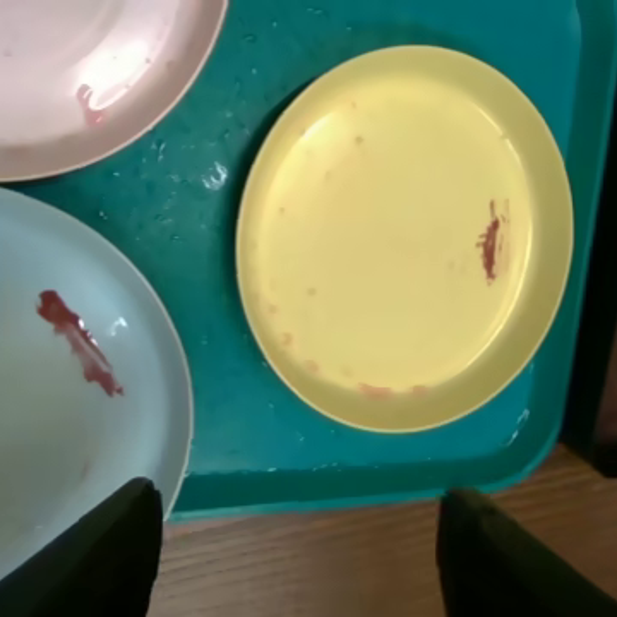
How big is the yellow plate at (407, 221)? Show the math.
True size ≈ 18.8 cm
Edges: (404, 47), (404, 431)
Size in the image = 431 − 47 = 384 px
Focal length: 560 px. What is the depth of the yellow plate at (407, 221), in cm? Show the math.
Depth = focal length × true size ÷ size in the image = 560 × 18.8 ÷ 384 = 27.4 cm
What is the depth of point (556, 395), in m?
0.326
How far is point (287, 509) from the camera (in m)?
0.282
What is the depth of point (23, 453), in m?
0.236
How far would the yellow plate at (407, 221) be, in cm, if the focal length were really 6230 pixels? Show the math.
Depth = focal length × true size ÷ size in the image = 6230 × 18.8 ÷ 384 = 305.0 cm
